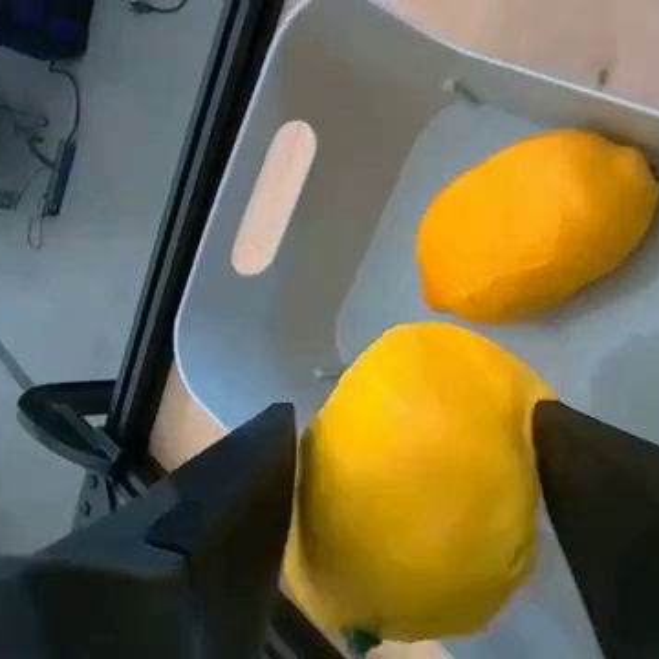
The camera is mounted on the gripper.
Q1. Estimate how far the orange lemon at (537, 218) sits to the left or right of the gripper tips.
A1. Right by 41 mm.

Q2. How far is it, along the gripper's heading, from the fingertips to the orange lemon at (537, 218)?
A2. ~75 mm.

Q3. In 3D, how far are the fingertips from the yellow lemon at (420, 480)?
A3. ~18 mm.

